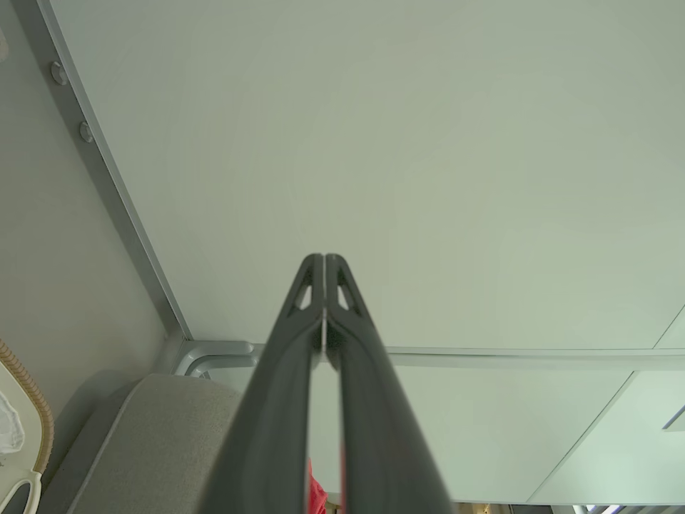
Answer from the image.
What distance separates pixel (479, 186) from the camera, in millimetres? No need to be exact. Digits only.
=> 606
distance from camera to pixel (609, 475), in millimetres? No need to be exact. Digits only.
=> 1248
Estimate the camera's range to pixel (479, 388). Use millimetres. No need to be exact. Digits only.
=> 953
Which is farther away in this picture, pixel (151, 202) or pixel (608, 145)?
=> pixel (151, 202)
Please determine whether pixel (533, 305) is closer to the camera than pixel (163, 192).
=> No.
